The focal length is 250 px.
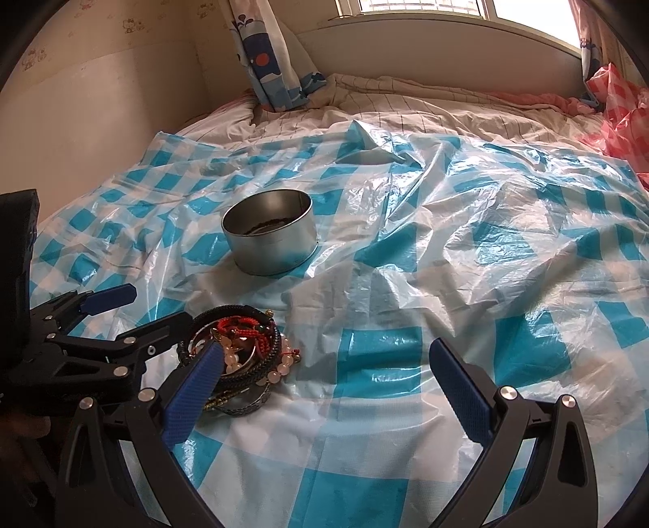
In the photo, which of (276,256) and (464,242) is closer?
(464,242)

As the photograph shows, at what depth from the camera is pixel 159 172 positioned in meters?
0.510

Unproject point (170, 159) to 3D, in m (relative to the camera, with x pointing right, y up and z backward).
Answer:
(-0.436, 0.316, -0.548)

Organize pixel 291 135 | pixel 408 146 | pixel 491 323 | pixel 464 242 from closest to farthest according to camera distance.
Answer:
pixel 491 323 → pixel 464 242 → pixel 408 146 → pixel 291 135

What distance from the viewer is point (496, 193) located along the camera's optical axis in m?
0.221

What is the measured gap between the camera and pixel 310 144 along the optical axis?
52.9 cm

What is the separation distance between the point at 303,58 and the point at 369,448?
1167 mm

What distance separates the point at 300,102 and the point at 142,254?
0.822m

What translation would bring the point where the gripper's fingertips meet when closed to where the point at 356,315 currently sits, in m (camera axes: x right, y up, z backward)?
(0.021, 0.005, -0.052)

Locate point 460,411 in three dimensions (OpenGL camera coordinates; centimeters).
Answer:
(5.0, -5.1, -7.2)

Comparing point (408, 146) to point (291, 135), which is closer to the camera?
point (408, 146)

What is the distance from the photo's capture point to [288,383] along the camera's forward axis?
0.159m

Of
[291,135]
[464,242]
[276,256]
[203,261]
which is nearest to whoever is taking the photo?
[464,242]

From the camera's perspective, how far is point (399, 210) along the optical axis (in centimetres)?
25.9

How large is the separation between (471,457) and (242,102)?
1.083m

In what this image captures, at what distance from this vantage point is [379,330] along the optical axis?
16.9 centimetres

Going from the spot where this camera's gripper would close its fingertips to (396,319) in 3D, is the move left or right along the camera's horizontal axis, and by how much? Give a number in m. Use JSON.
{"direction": "right", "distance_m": 0.049}

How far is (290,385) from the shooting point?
158 mm

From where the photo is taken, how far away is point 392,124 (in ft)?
1.656

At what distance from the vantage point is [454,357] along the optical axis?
0.281 ft

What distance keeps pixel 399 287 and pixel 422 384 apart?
77 millimetres

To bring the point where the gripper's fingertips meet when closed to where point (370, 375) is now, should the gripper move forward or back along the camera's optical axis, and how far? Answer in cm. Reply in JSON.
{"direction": "forward", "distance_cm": 2.1}

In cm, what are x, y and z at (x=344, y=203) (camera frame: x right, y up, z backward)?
(2.4, 8.9, -31.1)

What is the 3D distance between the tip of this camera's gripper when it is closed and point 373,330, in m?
0.052

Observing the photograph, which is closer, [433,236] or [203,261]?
[433,236]

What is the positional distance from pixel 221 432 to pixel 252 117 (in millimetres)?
961

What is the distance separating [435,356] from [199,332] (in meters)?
0.166
